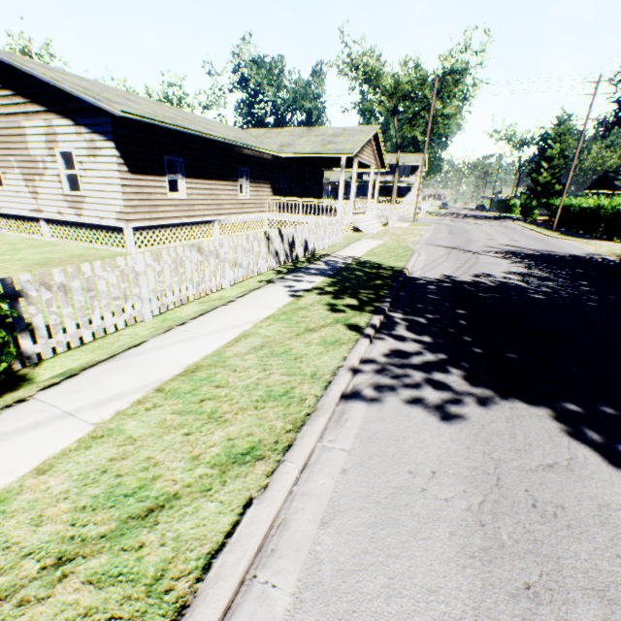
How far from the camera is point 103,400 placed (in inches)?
143

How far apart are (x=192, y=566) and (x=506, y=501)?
2.62 meters

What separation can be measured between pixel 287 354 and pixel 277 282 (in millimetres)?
4064

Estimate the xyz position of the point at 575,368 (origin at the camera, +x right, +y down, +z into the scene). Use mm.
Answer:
(4303, 936, 5035)

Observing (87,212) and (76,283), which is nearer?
(76,283)

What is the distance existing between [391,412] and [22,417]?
13.4 ft

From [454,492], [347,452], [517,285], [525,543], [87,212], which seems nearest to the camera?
[525,543]

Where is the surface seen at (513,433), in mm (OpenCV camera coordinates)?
(2332, 1408, 3562)

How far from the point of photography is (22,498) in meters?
2.46

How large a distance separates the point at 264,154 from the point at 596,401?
19.2 meters

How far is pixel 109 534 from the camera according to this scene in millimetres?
2242

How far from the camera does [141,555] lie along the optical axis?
212 cm

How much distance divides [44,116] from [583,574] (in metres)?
17.3

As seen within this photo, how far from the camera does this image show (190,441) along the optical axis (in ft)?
10.2

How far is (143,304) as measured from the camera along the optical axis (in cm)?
588

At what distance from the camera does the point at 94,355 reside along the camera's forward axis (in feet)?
15.5

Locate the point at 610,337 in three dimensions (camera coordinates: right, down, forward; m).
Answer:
(6.09, 0.54, 6.30)

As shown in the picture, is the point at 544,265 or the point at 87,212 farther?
the point at 544,265

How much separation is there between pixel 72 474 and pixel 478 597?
3277 millimetres

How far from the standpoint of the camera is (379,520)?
8.34 feet

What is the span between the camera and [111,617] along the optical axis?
181 centimetres

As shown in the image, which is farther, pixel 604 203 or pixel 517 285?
pixel 604 203

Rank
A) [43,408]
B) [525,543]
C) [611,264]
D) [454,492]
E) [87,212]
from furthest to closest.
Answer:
[611,264] > [87,212] > [43,408] > [454,492] > [525,543]
